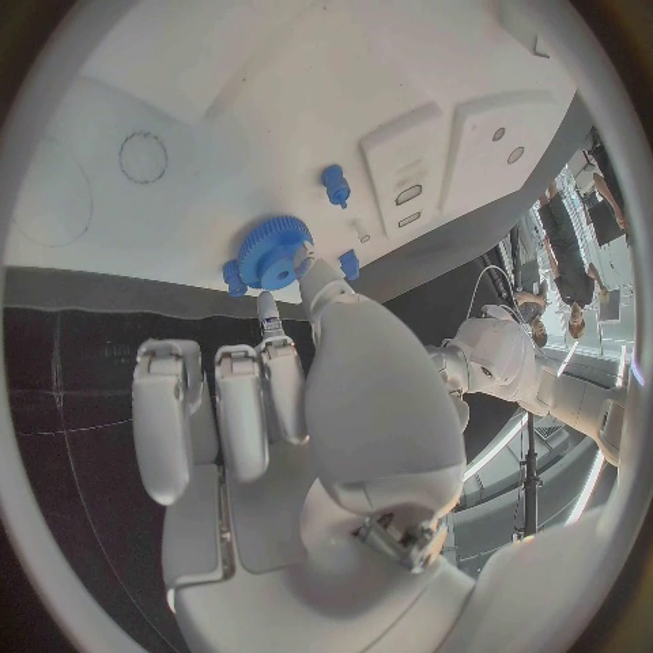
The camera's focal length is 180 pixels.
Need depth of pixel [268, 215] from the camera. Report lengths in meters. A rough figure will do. Approx. 0.11 meters.
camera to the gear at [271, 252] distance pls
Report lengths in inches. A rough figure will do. Approx. 5 inches.
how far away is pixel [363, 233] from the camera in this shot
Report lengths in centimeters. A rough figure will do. Approx. 15 centimeters.
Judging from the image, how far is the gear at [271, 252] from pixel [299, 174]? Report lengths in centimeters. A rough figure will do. Approx. 5 centimeters.
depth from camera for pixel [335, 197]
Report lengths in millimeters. Approx. 98 millimeters.
